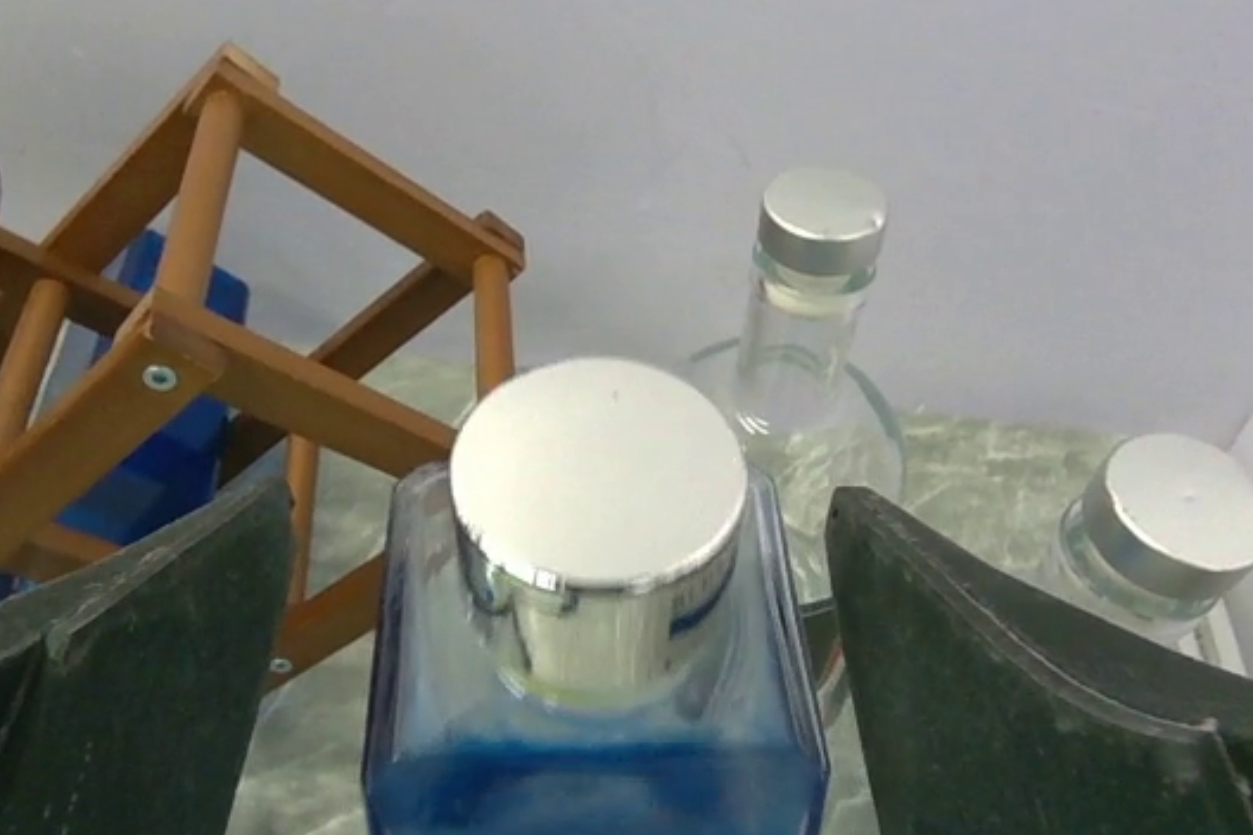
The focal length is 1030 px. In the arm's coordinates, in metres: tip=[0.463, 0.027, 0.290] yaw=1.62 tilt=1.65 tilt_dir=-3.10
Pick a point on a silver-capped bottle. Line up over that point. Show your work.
Silver-capped bottle: pixel (803, 404)
Spot straight below the gripper: (555, 506)
Offset right in the picture ≈ 0.070 m
Offset up in the picture ≈ 0.125 m
Picture right, in the arm's axes = (cos(yaw), sin(yaw)) = (cos(1.62), sin(1.62)) = (-0.049, 0.999)
Picture up, in the arm's axes = (-sin(yaw), cos(yaw)) = (-0.999, -0.049)
Move = offset right · picture right + offset up · picture up = 0.070 · (-0.049, 0.999) + 0.125 · (-0.999, -0.049) = (-0.128, 0.064) m
Goal = tip + move = (0.463, 0.027) + (-0.128, 0.064) = (0.335, 0.091) m
Distance to move = √((-0.128)² + 0.064²) = 0.143 m
Already lined up (within 0.02 m)? 0.143 ≥ 0.02, so no
